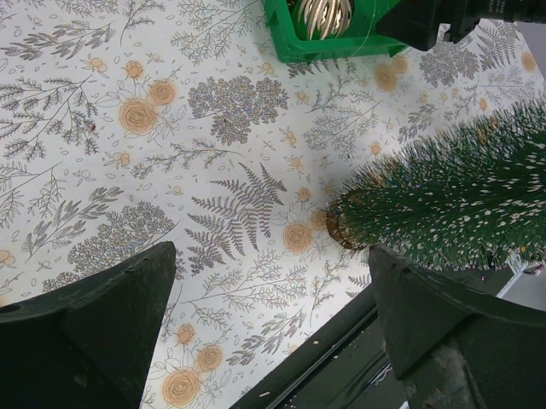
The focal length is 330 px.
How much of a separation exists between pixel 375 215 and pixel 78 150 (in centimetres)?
31.1

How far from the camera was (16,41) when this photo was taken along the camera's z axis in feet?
1.111

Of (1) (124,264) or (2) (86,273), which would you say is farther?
(2) (86,273)

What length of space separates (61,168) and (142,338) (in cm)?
29.9

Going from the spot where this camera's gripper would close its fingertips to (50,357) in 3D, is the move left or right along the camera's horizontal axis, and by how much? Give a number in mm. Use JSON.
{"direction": "left", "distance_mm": 43}

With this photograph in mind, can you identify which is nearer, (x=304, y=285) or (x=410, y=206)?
(x=410, y=206)

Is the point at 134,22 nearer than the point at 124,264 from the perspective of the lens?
No

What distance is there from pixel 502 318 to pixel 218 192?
0.352m

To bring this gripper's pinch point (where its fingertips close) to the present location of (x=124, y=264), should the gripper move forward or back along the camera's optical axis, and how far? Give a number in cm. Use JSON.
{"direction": "back", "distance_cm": 3.7}

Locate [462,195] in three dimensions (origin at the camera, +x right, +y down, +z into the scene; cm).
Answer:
(13.4, -0.9, 23.5)

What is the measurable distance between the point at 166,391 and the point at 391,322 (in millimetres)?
321

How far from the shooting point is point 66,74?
0.351 metres

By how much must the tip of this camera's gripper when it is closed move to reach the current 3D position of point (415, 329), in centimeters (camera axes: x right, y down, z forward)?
(4.4, 1.7, -5.0)

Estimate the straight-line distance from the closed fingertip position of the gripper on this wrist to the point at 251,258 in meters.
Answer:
0.258

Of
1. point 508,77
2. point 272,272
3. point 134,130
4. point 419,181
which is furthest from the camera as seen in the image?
point 508,77

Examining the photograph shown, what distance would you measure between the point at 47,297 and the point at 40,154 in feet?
1.048

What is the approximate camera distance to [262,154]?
0.423m

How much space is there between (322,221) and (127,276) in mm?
359

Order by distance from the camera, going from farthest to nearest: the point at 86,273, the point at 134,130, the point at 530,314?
the point at 134,130, the point at 86,273, the point at 530,314

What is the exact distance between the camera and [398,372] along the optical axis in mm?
112

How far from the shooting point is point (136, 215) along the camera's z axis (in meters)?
0.361

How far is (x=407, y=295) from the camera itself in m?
0.105

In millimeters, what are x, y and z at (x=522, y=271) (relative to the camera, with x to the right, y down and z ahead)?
(432, 111, 572)

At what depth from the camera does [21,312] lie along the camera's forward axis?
0.226 feet

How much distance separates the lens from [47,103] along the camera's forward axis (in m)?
0.342

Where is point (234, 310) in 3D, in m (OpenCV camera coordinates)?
(-0.047, 0.120, 0.388)

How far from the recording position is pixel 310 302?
424 mm
